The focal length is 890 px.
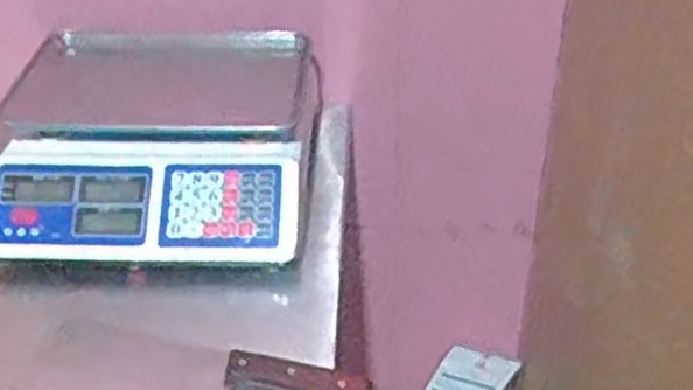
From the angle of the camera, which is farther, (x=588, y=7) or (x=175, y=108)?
(x=175, y=108)

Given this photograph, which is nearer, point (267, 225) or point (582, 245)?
point (267, 225)

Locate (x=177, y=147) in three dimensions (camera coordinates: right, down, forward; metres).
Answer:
(-0.171, -0.048, 0.902)

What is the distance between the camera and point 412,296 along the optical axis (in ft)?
4.277

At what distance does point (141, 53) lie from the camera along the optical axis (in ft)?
3.407

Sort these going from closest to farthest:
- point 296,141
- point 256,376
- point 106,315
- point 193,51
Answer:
1. point 256,376
2. point 106,315
3. point 296,141
4. point 193,51

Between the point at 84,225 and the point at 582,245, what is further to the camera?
the point at 582,245

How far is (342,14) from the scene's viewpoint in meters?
1.110

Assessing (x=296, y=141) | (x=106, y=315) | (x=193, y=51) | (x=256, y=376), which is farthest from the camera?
(x=193, y=51)

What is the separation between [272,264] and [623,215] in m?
0.349

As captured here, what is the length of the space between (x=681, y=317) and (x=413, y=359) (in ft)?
1.621

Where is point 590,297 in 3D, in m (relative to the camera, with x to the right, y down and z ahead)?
(0.276, 0.115, 0.998)

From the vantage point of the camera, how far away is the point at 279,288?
0.845 meters

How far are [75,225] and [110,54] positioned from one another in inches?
10.60

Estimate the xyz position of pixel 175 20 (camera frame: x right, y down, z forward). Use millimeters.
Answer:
(-216, -221, 1128)

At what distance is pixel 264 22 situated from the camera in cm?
113.3

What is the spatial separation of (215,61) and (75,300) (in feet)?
1.120

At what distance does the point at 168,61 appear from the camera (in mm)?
1039

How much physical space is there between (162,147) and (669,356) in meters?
0.624

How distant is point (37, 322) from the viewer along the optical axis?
819 millimetres

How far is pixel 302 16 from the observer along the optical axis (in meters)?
1.121

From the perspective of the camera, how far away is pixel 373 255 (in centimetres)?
128.9

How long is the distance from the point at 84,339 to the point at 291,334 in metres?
0.188
